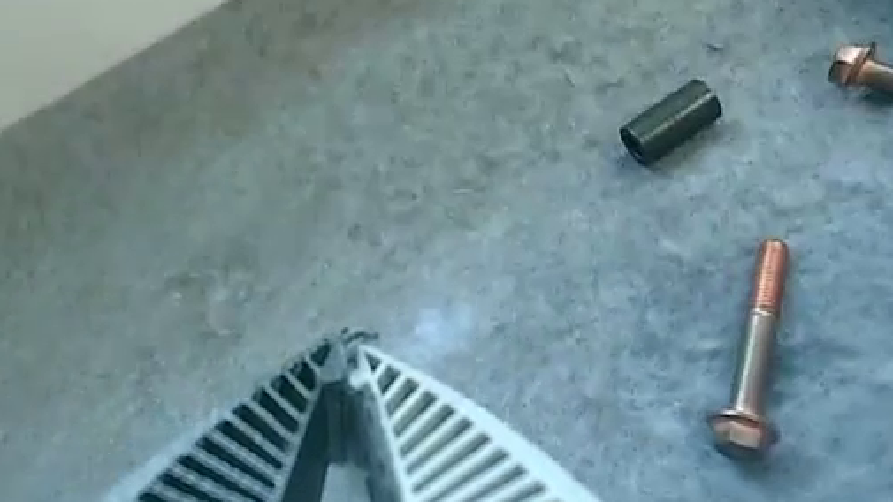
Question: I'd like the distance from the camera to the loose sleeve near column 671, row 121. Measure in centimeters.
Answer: Close to 29.8 cm.

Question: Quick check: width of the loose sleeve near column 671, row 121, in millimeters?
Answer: Somewhere near 18 mm.

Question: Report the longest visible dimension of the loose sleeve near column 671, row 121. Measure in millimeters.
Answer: I make the loose sleeve near column 671, row 121 about 37 mm.

